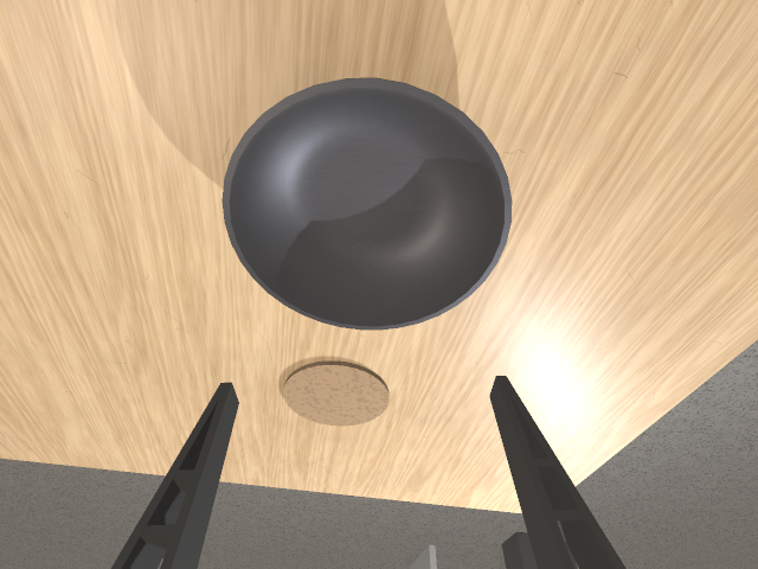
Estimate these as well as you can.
Q1. What is the distance that the fingertips are from the surface at column 159, row 58? [cm] Digits only.
A1. 16.2

Q2. how far from the bowl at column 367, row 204 are the gripper tips right now
[cm] Digits only.
A2. 11.0

Q3. How far is the coaster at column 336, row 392 from the end of the gripper fingers? [cm] Digits only.
A3. 20.0

Q4. Distance the end effector must still advance to come level with the surface at column 515, row 199? [cm] Digits only.
A4. 10.9

Q5. How far should I advance the hand so its fingertips are level with the surface at column 498, row 445? [cm] Digits only.
A5. 11.2

Q6. Can you confirm the surface at column 498, row 445 lies to the right of the end effector? True or false?
A6. true

Q7. Is the surface at column 515, row 199 left or right of the gripper, and by how much? [cm] Digits only. Use signs: + is right.
A7. +8.0

